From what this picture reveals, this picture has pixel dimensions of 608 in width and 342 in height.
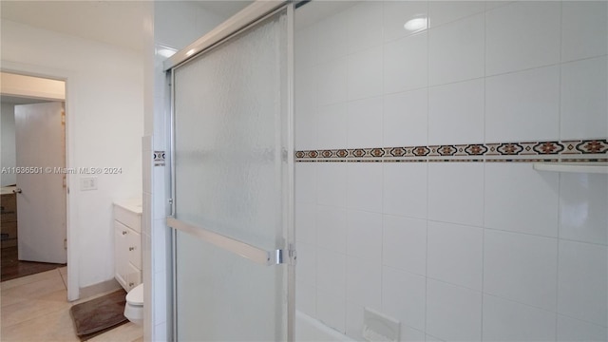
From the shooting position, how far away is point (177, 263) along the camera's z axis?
1523mm

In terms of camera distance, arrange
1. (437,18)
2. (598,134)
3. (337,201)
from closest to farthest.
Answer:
(598,134) < (437,18) < (337,201)

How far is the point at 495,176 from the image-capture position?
1160mm

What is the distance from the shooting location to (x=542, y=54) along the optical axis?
104 centimetres

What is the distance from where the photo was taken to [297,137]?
2.08 meters

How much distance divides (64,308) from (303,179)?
2315 mm

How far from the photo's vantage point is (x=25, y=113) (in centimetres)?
332

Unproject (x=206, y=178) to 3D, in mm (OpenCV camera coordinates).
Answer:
(-458, 34, 1312)

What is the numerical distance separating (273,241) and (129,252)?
2012mm

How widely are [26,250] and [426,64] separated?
15.5 feet

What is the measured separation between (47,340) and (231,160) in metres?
2.08

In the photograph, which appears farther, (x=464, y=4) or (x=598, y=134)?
(x=464, y=4)

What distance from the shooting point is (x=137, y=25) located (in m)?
2.20

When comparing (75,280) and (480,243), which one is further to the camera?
(75,280)

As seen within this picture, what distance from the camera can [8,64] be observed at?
6.89 feet

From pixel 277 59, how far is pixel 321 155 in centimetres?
102

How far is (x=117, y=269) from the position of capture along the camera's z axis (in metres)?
2.63

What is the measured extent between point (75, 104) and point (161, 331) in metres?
2.10

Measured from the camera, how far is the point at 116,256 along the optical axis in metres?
2.65

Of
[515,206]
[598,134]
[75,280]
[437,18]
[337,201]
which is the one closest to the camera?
[598,134]

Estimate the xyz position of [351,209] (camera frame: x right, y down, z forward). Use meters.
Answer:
(0.29, 0.23, 1.70)

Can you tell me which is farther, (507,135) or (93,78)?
(93,78)

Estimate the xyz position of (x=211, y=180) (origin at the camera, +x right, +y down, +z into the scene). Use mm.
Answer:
(-426, 46, 1282)
